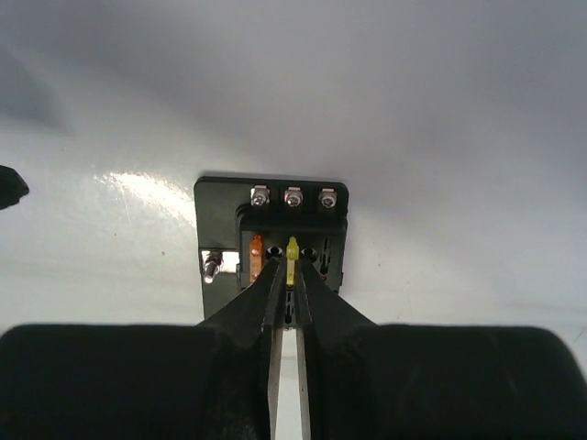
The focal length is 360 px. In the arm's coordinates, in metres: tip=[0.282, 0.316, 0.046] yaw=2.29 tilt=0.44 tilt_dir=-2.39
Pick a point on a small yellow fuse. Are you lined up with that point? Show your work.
Small yellow fuse: at (292, 250)
Where the gripper would land: (283, 254)
Gap right in the picture ≈ 0.003 m
Gap up in the picture ≈ 0.002 m
Picture right, in the arm's axes = (cos(yaw), sin(yaw)) = (cos(2.29), sin(2.29)) = (-0.659, 0.752)
Picture up, in the arm's axes = (-sin(yaw), cos(yaw)) = (-0.752, -0.659)
Move = gap right × picture right + gap up × picture up = 0.003 × (-0.659, 0.752) + 0.002 × (-0.752, -0.659) = (-0.003, 0.001) m
Goal = tip + move = (0.282, 0.316) + (-0.003, 0.001) = (0.279, 0.317) m
Distance to move = √((-0.003)² + 0.001²) = 0.003 m
Lined up (within 0.02 m)? 0.003 < 0.02, so yes
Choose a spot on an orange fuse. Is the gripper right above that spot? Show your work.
Orange fuse: at (255, 258)
Where the gripper would land: (283, 254)
Gap right in the picture ≈ -0.013 m
Gap up in the picture ≈ -0.002 m
Picture right, in the arm's axes = (cos(yaw), sin(yaw)) = (cos(2.29), sin(2.29)) = (-0.659, 0.752)
Picture up, in the arm's axes = (-sin(yaw), cos(yaw)) = (-0.752, -0.659)
Move = gap right × picture right + gap up × picture up = -0.013 × (-0.659, 0.752) + (-0.002) × (-0.752, -0.659) = (0.010, -0.008) m
Goal = tip + move = (0.282, 0.316) + (0.010, -0.008) = (0.292, 0.308) m
Distance to move = √(0.010² + (-0.008)²) = 0.013 m
Lined up (within 0.02 m)? 0.013 < 0.02, so yes
